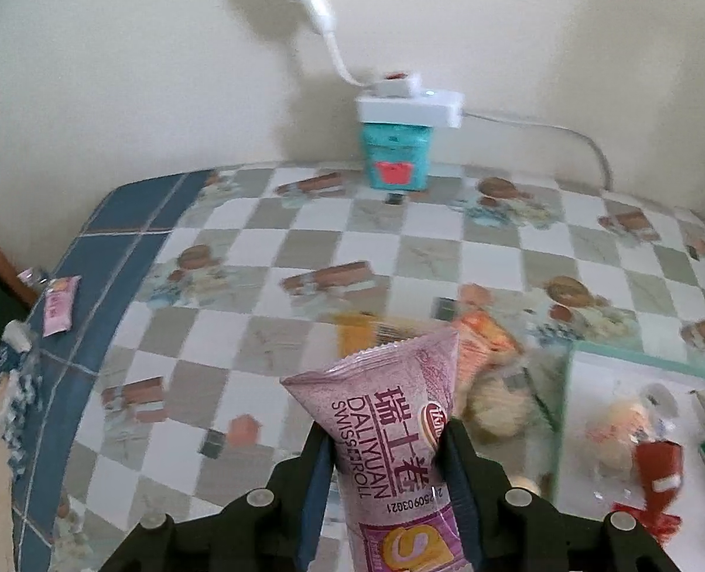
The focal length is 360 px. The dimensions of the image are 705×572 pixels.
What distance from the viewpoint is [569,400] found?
0.231m

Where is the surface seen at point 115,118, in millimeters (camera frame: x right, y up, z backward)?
(-427, 317, -493)

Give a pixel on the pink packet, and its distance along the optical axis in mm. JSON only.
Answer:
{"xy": [395, 464], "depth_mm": 97}

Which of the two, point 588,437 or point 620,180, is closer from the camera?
point 588,437

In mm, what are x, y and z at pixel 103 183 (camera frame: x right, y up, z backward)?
(-531, 238, -612)

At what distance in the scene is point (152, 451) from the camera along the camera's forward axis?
0.899 feet

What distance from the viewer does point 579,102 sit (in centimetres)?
34.7

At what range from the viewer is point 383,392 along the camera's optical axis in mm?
107

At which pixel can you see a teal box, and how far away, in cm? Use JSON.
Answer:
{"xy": [395, 157], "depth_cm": 40.2}

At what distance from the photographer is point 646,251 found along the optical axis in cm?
34.5

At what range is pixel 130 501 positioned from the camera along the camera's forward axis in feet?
0.798

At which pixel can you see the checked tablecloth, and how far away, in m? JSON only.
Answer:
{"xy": [269, 265], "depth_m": 0.394}

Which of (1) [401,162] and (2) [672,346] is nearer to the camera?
(2) [672,346]

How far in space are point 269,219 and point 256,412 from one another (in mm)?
251

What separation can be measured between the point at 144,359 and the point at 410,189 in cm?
37.3

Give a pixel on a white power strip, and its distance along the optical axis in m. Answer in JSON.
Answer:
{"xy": [413, 107], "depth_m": 0.359}

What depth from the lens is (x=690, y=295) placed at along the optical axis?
295 millimetres

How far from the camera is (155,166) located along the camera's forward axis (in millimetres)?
569

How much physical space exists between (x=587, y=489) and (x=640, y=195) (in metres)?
0.457

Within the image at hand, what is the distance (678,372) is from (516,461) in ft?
0.639

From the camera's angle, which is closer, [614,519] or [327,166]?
[614,519]

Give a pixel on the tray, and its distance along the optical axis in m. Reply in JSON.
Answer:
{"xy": [661, 367], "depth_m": 0.236}
